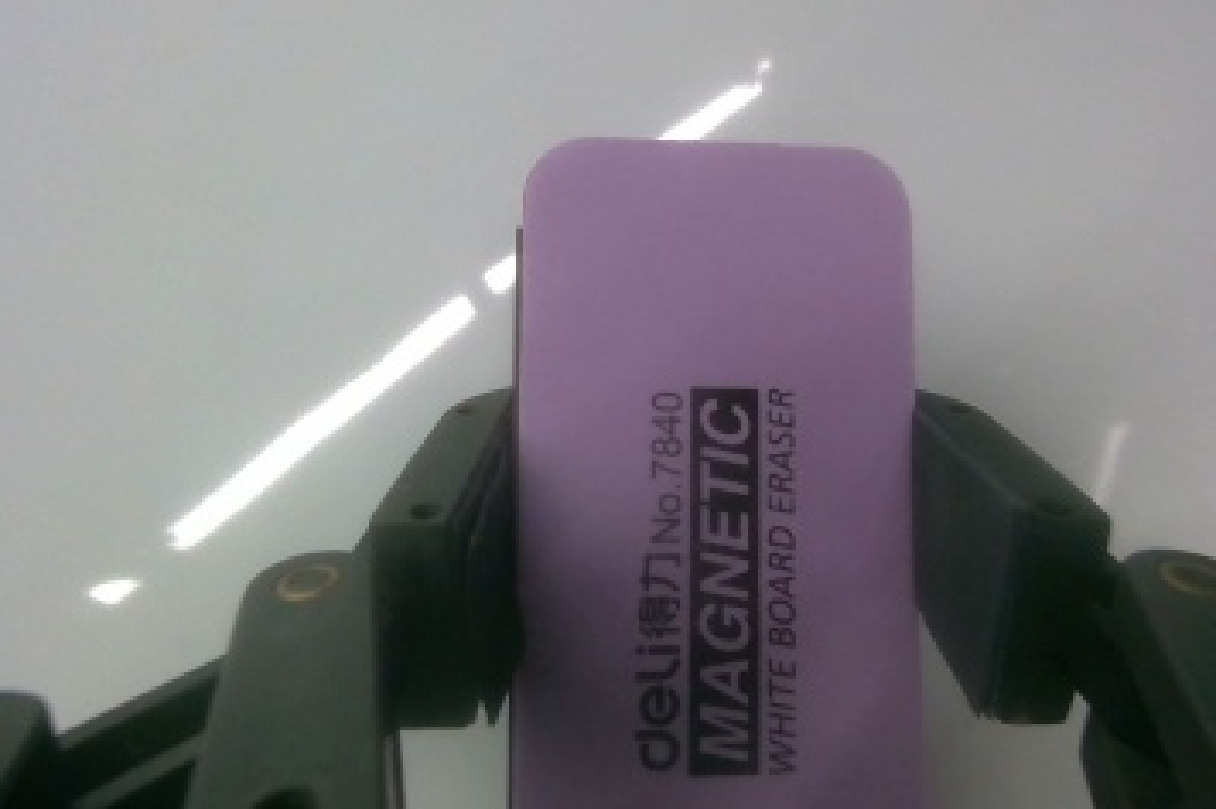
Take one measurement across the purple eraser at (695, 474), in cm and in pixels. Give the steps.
Real span ≈ 4.4 cm
Edge pixels: (520, 474), (906, 474)
Apparent span = 906 − 520 = 386 px
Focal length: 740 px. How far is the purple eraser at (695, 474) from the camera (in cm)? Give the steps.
Distance from the camera = focal length × real span / apparent span = 740 × 4.4 / 386 = 8.4 cm
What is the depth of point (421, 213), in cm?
18.0
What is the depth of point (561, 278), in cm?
8.7
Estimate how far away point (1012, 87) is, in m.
0.187
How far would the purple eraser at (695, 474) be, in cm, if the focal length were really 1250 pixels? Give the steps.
Distance from the camera = focal length × real span / apparent span = 1250 × 4.4 / 386 = 14.2 cm
